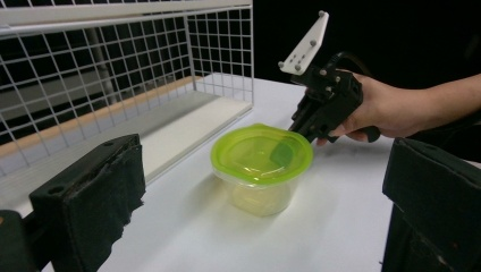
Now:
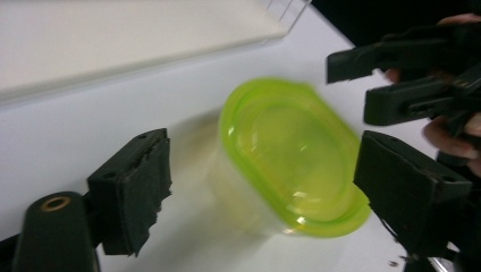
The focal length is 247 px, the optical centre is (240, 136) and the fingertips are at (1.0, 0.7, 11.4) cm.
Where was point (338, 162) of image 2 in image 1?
[287, 150]
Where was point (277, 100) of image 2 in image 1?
[241, 138]
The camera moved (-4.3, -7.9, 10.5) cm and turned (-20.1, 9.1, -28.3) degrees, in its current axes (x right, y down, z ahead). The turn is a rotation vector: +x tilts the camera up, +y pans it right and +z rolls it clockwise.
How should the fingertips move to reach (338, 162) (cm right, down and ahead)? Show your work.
Match in image 1: (287, 150)
Lens distortion: small
Without the rotation = (287, 150) rotated by (20.1, -9.1, 28.3) degrees = (258, 77)
Parallax in y = 77 - 162 = -85 px
Pixels from centre = 77 - 136 = -59 px
Depth = (focal length × move down - pixels from centre × move ahead) / parallax = (247 × (-7.9) - (-59) × 10.5) / (-85) = (-1951.3 - (-619.5)) / (-85) = -1331.8 / (-85) = 15.7 cm
Right of the camera = (x - centre x) × depth / focal length = (338 - 240) × 15.7 / 247 = 6.2 cm
Down from the camera = (y - centre y) × depth / focal length = (162 - 136) × 15.7 / 247 = 1.7 cm
Offset = (right, down, depth) - fingertips = (6.2, 1.7, 15.7) - (1.0, 0.7, 11.4) = (5.2, 1.0, 4.3) cm
If I closed now, would that point be between the fingertips? no
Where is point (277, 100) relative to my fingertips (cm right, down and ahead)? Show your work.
Match in image 1: (241, 138)
Lens distortion: small
Without the rotation = (241, 138) rotated by (20.1, -9.1, 28.3) degrees = (223, 41)
Parallax in y = 41 - 100 = -59 px
Pixels from centre = 41 - 136 = -95 px
Depth = (focal length × move down - pixels from centre × move ahead) / parallax = (247 × (-7.9) - (-95) × 10.5) / (-59) = (-1951.3 - (-997.5)) / (-59) = -953.8 / (-59) = 16.2 cm
Right of the camera = (x - centre x) × depth / focal length = (277 - 240) × 16.2 / 247 = 2.4 cm
Down from the camera = (y - centre y) × depth / focal length = (100 - 136) × 16.2 / 247 = -2.4 cm
Offset = (right, down, depth) - fingertips = (2.4, -2.4, 16.2) - (1.0, 0.7, 11.4) = (1.4, -3.1, 4.8) cm
If I closed now, would that point be between the fingertips? no
